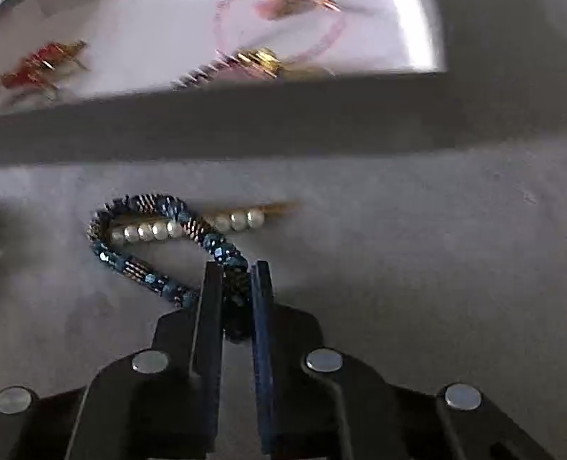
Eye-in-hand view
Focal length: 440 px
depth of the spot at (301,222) 14.5 centimetres
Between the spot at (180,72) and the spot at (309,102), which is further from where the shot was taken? The spot at (180,72)
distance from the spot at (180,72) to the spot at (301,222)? 11.4 centimetres
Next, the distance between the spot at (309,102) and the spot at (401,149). 3.9 centimetres
